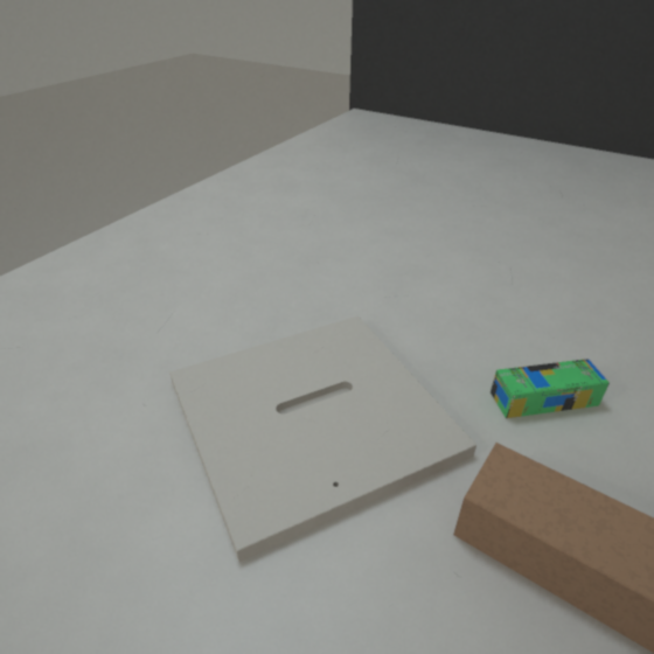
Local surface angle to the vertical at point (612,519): 90 degrees
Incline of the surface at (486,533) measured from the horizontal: 90 degrees
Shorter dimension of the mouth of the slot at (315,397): 0.012 meters
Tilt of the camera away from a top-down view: 52 degrees
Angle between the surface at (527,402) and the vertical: 0 degrees
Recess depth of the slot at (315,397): 0.008 meters
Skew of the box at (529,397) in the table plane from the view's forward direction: 80 degrees
